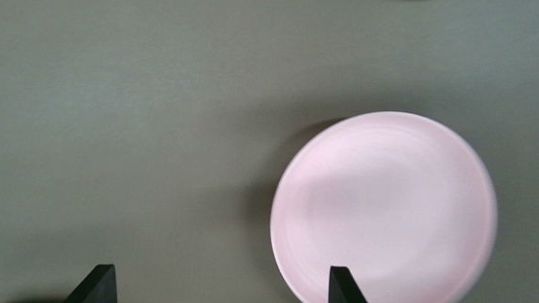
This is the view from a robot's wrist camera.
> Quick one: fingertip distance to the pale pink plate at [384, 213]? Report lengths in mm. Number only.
225
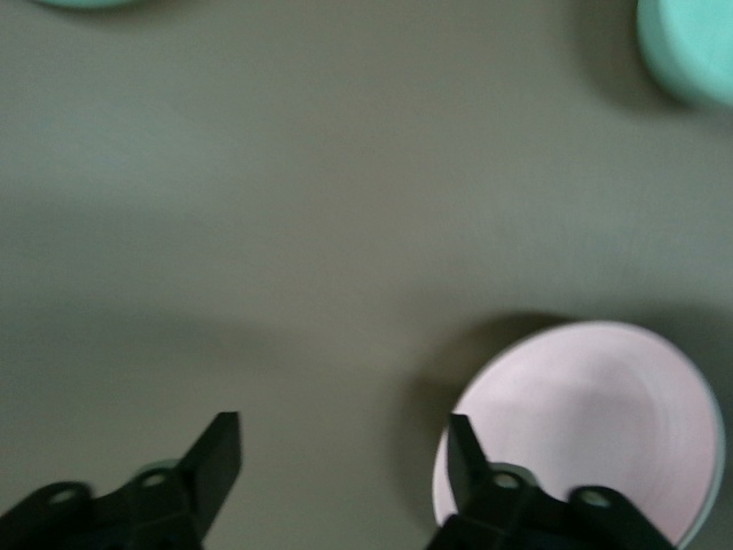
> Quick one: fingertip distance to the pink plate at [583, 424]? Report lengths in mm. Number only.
218
